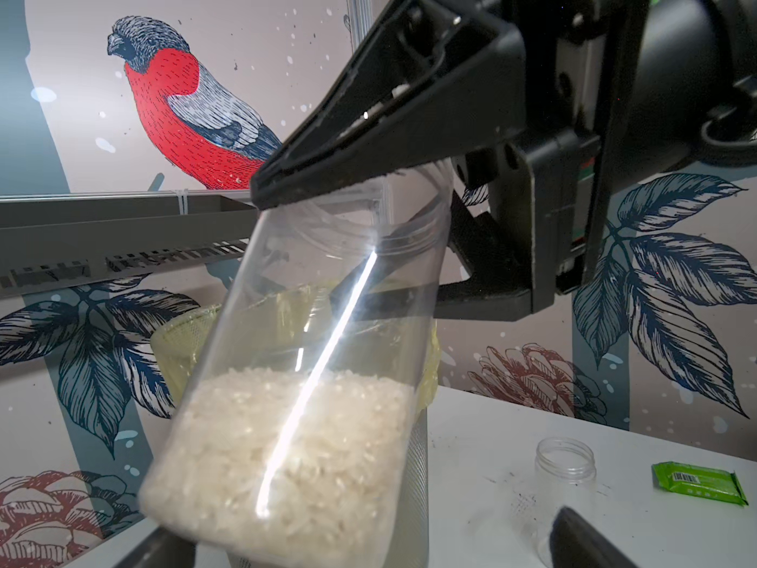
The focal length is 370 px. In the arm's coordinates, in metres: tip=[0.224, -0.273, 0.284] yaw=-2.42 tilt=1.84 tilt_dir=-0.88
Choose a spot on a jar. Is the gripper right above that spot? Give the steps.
Jar: pixel (565, 464)
Going straight down, the gripper lands at: (370, 523)
Offset right in the image ≈ 0.170 m
Offset up in the image ≈ 0.237 m
Image right, in the arm's axes = (cos(yaw), sin(yaw)) = (cos(-2.42), sin(-2.42)) = (-0.751, -0.661)
Image up, in the arm's axes = (-sin(yaw), cos(yaw)) = (0.661, -0.751)
Move = offset right · image right + offset up · image up = 0.170 · (-0.751, -0.661) + 0.237 · (0.661, -0.751) = (0.029, -0.290) m
Target = tip + move = (0.224, -0.273) + (0.029, -0.290) = (0.253, -0.563) m
Distance to move = √(0.029² + (-0.290)²) = 0.291 m
Lined up (within 0.02 m)? 0.291 ≥ 0.02, so no
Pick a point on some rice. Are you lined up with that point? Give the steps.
Rice: pixel (320, 530)
Going straight down, the gripper lands at: (370, 523)
Offset right in the image ≈ -0.008 m
Offset up in the image ≈ -0.020 m
Image right, in the arm's axes = (cos(yaw), sin(yaw)) = (cos(-2.42), sin(-2.42)) = (-0.751, -0.661)
Image up, in the arm's axes = (-sin(yaw), cos(yaw)) = (0.661, -0.751)
Move = offset right · image right + offset up · image up = -0.008 · (-0.751, -0.661) + (-0.020) · (0.661, -0.751) = (-0.007, 0.020) m
Target = tip + move = (0.224, -0.273) + (-0.007, 0.020) = (0.217, -0.253) m
Distance to move = √((-0.007)² + 0.020²) = 0.021 m
Lined up (within 0.02 m)? 0.021 ≥ 0.02, so no
